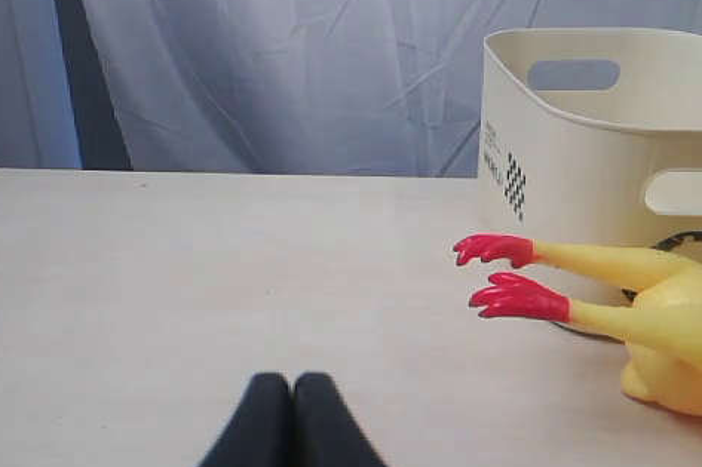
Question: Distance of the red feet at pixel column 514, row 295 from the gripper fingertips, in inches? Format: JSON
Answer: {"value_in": 10.2}

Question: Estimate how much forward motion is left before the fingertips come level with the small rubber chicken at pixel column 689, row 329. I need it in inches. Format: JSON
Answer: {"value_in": 8.4}

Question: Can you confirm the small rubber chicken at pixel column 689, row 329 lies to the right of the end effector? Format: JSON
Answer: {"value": true}

